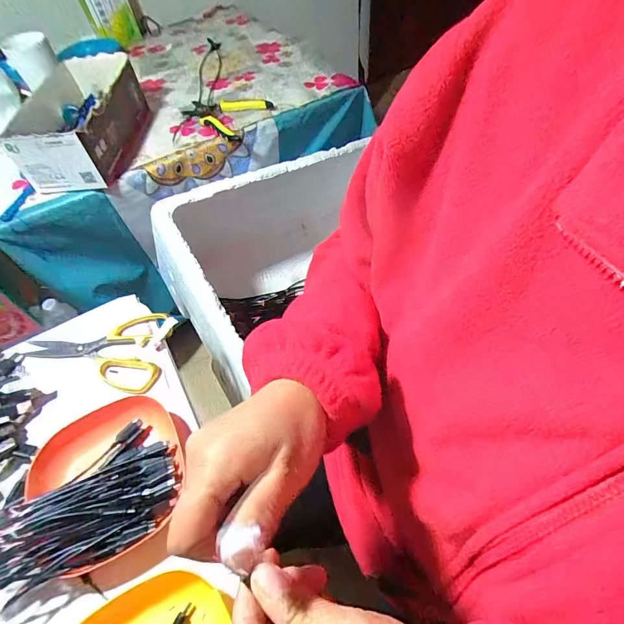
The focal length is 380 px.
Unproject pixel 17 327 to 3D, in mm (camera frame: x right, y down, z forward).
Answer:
(-621, 32, 803)

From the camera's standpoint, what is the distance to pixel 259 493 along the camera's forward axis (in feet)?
0.634

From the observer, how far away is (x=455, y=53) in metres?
0.215

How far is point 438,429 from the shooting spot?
0.248 meters

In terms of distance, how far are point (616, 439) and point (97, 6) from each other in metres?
1.103

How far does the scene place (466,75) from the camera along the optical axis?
0.718 ft

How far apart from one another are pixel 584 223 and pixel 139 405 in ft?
1.285

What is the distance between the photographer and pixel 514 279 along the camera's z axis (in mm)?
199

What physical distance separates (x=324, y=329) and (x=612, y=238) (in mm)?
170

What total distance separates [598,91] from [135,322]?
0.467m

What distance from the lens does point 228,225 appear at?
71.3cm

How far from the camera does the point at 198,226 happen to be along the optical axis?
2.226 feet

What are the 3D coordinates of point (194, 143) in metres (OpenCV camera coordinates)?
(-0.201, -0.291, 0.656)

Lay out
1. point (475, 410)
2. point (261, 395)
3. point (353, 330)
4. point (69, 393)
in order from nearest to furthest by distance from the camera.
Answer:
point (475, 410) → point (261, 395) → point (353, 330) → point (69, 393)

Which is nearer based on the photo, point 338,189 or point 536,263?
point 536,263

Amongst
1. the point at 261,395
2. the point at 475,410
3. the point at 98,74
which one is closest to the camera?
the point at 475,410

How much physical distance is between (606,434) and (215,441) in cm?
19.0

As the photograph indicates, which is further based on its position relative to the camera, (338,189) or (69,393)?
(338,189)

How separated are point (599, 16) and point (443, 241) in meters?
0.121

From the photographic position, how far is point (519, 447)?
204 millimetres

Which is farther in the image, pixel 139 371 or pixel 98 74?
pixel 98 74

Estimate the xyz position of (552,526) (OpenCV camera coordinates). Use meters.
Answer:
(0.119, 0.106, 0.189)

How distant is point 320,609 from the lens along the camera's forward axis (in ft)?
0.569
